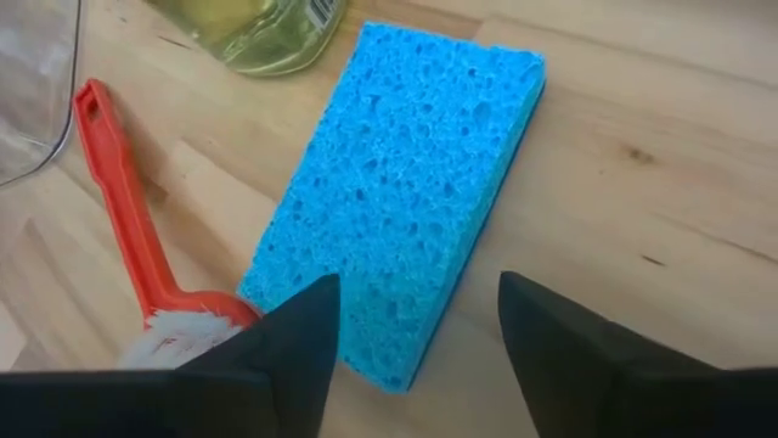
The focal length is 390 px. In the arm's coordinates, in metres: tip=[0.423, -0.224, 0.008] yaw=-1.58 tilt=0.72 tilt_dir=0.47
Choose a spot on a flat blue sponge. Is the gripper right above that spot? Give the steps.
Flat blue sponge: at (395, 187)
Spot straight below the gripper: (423, 288)
Error right in the picture ≈ -0.007 m
Error up in the picture ≈ 0.030 m
Picture right, in the arm's axes = (cos(yaw), sin(yaw)) = (cos(-1.58), sin(-1.58)) = (-0.009, -1.000)
Picture up, in the arm's axes = (-sin(yaw), cos(yaw)) = (1.000, -0.009)
Move = error right × picture right + error up × picture up = -0.007 × (-0.009, -1.000) + 0.030 × (1.000, -0.009) = (0.030, 0.007) m
Goal = tip + move = (0.423, -0.224) + (0.030, 0.007) = (0.453, -0.217) m
Length of the move = √(0.030² + 0.007²) = 0.031 m
Lined up (within 0.02 m)? 0.031 ≥ 0.02, so no
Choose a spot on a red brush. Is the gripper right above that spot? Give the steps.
Red brush: at (135, 248)
Spot straight below the gripper: (423, 288)
Error right in the picture ≈ -0.109 m
Error up in the picture ≈ 0.018 m
Picture right, in the arm's axes = (cos(yaw), sin(yaw)) = (cos(-1.58), sin(-1.58)) = (-0.009, -1.000)
Picture up, in the arm's axes = (-sin(yaw), cos(yaw)) = (1.000, -0.009)
Move = error right × picture right + error up × picture up = -0.109 × (-0.009, -1.000) + 0.018 × (1.000, -0.009) = (0.019, 0.109) m
Goal = tip + move = (0.423, -0.224) + (0.019, 0.109) = (0.442, -0.115) m
Length of the move = √(0.019² + 0.109²) = 0.111 m
Lined up (within 0.02 m)? 0.111 ≥ 0.02, so no
